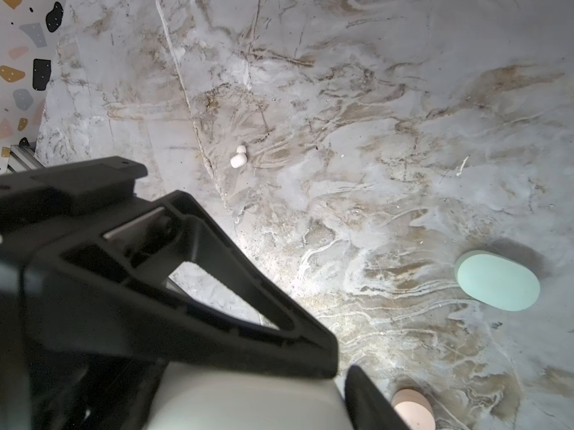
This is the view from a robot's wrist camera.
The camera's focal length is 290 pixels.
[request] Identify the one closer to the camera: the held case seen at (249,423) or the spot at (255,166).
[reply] the held case seen at (249,423)
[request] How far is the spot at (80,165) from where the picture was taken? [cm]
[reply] 9.1 centimetres
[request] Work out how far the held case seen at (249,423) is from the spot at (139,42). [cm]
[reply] 48.3 centimetres
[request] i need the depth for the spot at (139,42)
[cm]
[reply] 40.5 centimetres
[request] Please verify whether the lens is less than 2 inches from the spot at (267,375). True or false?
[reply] false
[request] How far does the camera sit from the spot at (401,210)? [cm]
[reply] 32.0 centimetres
